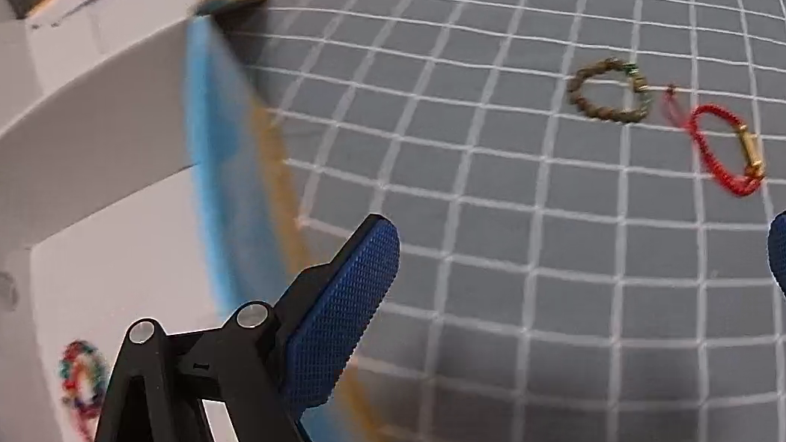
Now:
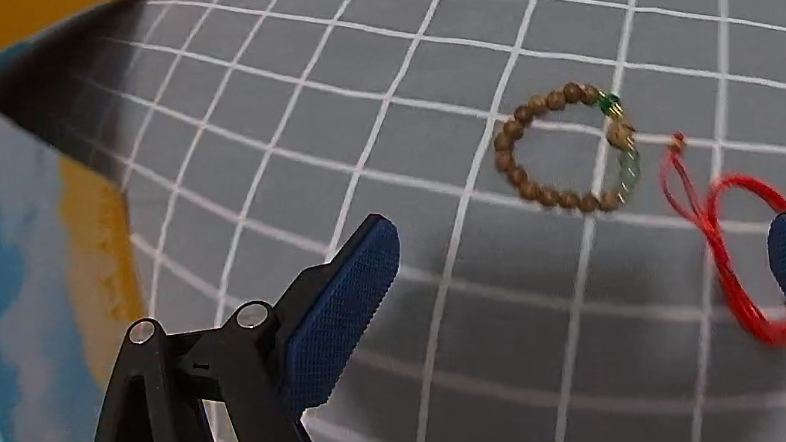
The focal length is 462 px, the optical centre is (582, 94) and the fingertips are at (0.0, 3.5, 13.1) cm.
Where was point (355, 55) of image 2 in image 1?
[469, 45]
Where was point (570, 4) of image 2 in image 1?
[600, 19]
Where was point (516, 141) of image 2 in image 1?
[580, 87]
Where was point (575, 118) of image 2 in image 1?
[611, 77]
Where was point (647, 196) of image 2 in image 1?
[656, 115]
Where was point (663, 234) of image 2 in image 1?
[667, 134]
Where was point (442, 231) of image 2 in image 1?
[540, 135]
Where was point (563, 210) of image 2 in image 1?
[611, 121]
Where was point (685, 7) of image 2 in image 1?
[670, 21]
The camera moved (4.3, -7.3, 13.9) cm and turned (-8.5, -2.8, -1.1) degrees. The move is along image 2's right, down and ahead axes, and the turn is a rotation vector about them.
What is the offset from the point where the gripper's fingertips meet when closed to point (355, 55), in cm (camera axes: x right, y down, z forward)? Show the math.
Match in image 1: (469, 45)
Lens distortion: too large to triangulate
Estimated depth ≈ 20.8 cm
Right of the camera ≈ -11.2 cm
Down from the camera ≈ -1.9 cm
From the fingertips = (right, down, depth) - fingertips = (-11.2, -1.9, 20.8) - (0.0, 3.5, 13.1) = (-11.2, -5.4, 7.7) cm
If I closed now, would that point be between the fingertips? no
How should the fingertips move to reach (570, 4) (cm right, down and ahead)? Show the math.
Match in image 1: (600, 19)
Lens distortion: small
Without the rotation = (600, 19) rotated by (8.5, 2.8, 1.1) degrees = (626, -53)
Disparity in y = -53 - 4 = -57 px
Pixels from centre = -53 - 94 = -147 px
Depth = (focal length · move down - pixels from centre · move ahead) / disparity = (462 · (-7.3) - (-147) · 13.9) / (-57) = (-3372.6 - (-2043.3)) / (-57) = -1329.3 / (-57) = 23.3 cm
Right of the camera = (x - centre x) · depth / focal length = (570 - 582) · 23.3 / 462 = -0.6 cm
Down from the camera = (y - centre y) · depth / focal length = (4 - 94) · 23.3 / 462 = -4.5 cm
From the fingertips = (right, down, depth) - fingertips = (-0.6, -4.5, 23.3) - (0.0, 3.5, 13.1) = (-0.6, -8.0, 10.2) cm
If I closed now, would that point be between the fingertips? no
